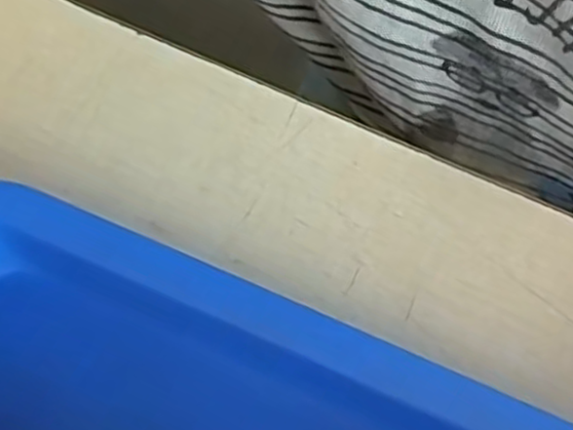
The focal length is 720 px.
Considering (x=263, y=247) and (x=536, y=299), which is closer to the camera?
(x=536, y=299)

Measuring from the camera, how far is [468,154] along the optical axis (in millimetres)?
293

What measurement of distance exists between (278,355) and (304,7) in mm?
153

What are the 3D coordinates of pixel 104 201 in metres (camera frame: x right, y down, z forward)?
(-0.066, -0.005, 0.283)

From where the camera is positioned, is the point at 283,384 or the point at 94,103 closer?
the point at 283,384

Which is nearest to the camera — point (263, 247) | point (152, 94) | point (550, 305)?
point (550, 305)

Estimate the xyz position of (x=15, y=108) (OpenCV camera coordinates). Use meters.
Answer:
(-0.103, -0.042, 0.302)

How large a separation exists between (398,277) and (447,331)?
0.026 m

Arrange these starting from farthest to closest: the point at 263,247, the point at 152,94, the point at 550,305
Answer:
the point at 152,94, the point at 263,247, the point at 550,305

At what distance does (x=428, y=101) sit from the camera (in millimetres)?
278

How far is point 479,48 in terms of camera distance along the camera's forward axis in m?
0.231

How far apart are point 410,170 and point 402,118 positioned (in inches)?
1.63

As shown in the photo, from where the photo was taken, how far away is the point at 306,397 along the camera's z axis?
0.829ft

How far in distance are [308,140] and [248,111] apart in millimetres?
27

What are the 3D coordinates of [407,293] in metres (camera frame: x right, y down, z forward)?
(0.043, 0.027, 0.252)

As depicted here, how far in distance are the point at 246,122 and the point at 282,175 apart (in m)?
0.026

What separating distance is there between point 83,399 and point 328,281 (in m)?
0.092

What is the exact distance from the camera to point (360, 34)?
26.4 cm

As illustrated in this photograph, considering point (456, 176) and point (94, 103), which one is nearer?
point (456, 176)

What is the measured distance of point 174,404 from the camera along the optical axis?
259 mm

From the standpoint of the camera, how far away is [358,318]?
0.830ft

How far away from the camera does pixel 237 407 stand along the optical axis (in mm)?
256

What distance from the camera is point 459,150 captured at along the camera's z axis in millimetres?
294
